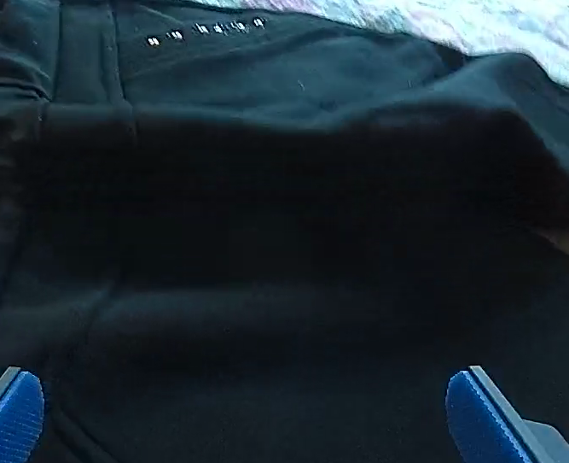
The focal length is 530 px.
The camera sees the surface at (x=531, y=372) at a depth of 24.1cm.
Measured from the camera, the farther of the surface at (x=188, y=355) and the surface at (x=471, y=260) is the surface at (x=471, y=260).
Between the surface at (x=486, y=278) and the surface at (x=368, y=407), the more distant from the lens is the surface at (x=486, y=278).
Depth-wise, of the surface at (x=461, y=294) and the surface at (x=179, y=247), the nearer is the surface at (x=179, y=247).
